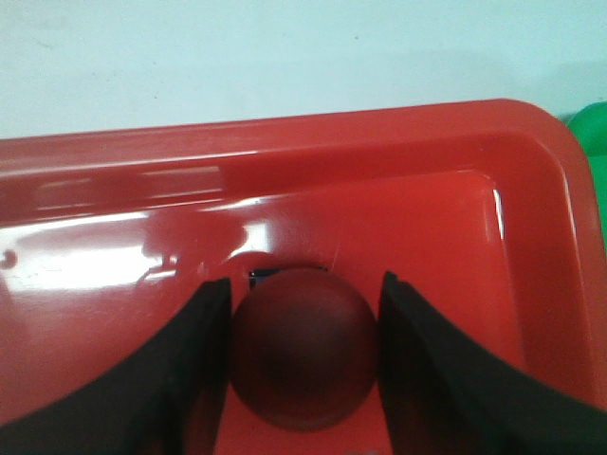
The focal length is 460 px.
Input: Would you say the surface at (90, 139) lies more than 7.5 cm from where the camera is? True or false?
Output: true
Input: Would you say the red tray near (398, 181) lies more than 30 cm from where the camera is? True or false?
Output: false
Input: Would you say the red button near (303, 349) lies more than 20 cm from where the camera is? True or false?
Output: false
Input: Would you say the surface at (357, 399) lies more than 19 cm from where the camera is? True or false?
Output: false
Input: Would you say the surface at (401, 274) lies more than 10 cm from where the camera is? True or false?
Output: true
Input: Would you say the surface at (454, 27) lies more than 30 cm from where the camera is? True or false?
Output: false
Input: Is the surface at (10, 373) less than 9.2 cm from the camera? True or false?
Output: false
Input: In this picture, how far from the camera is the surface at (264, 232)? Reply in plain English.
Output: Close to 19.3 cm.
